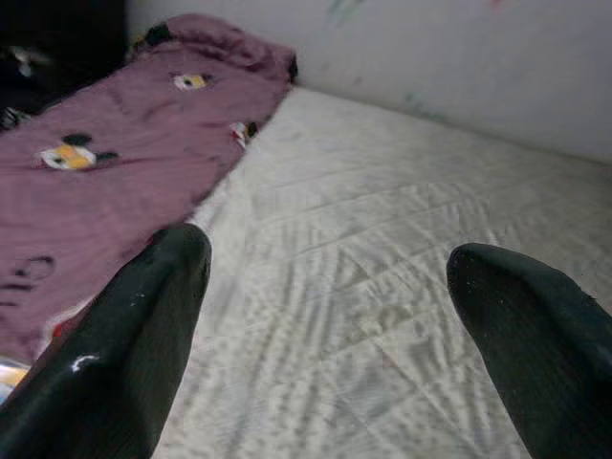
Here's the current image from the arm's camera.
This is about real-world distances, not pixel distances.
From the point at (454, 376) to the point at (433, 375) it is 3.0 cm.
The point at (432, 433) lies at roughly 44.8 cm from the camera.
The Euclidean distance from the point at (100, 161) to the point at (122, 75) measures 39.9 cm.
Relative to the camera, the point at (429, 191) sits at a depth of 90.7 cm.
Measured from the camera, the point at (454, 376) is 51.6 cm away.
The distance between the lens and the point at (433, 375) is 51.1 cm.
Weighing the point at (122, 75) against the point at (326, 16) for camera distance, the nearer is the point at (122, 75).
